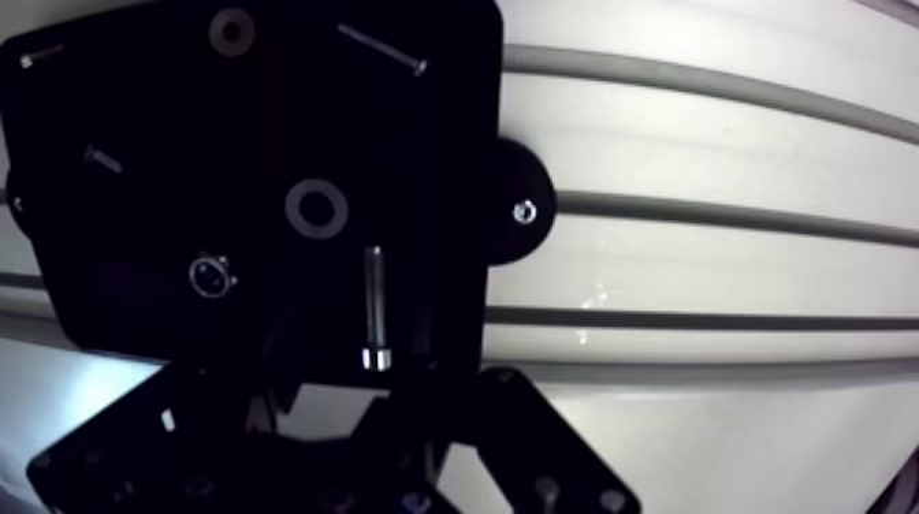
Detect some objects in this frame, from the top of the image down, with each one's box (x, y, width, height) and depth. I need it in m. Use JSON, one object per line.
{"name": "metal washer", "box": [209, 7, 47, 50], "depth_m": 0.148}
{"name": "silver bolt", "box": [85, 144, 38, 30], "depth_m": 0.167}
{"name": "metal washer", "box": [284, 179, 65, 62], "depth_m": 0.178}
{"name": "silver bolt", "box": [513, 200, 24, 26], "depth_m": 0.176}
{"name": "silver screw", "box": [362, 246, 29, 126], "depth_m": 0.202}

